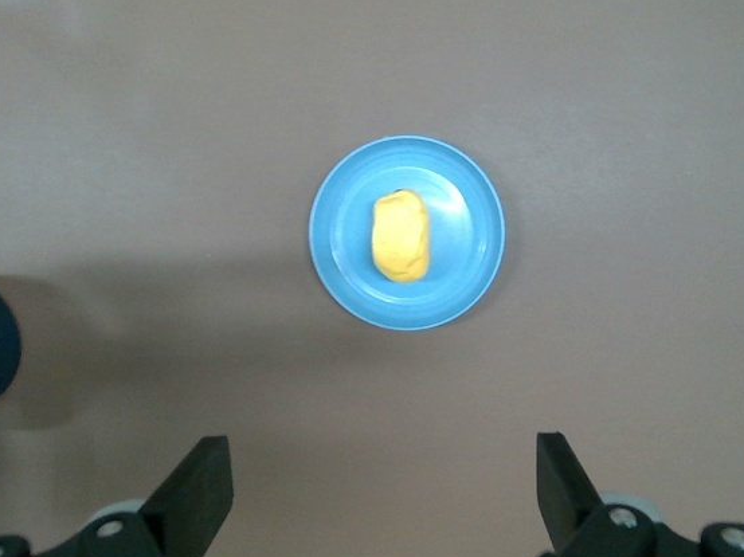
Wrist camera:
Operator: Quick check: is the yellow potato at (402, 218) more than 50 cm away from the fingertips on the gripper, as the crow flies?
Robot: No
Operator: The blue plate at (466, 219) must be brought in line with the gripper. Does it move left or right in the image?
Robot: Left
